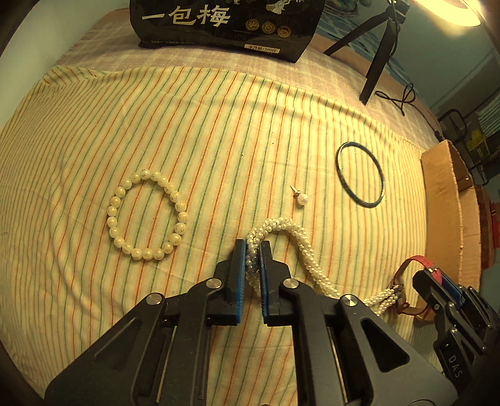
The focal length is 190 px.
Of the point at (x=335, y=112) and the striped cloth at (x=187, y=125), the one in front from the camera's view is the striped cloth at (x=187, y=125).
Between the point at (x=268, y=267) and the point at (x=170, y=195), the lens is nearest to the point at (x=268, y=267).
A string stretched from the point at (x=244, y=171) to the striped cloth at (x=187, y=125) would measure 2.4 inches.
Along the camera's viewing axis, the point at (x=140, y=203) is 4.6 inches out.
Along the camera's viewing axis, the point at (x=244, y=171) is 5.6 inches out.
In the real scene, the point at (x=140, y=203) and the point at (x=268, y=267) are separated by 3.7 inches, point to point.
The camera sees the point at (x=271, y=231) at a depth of 5.3 inches.
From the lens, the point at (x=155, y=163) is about 5.1 inches away.
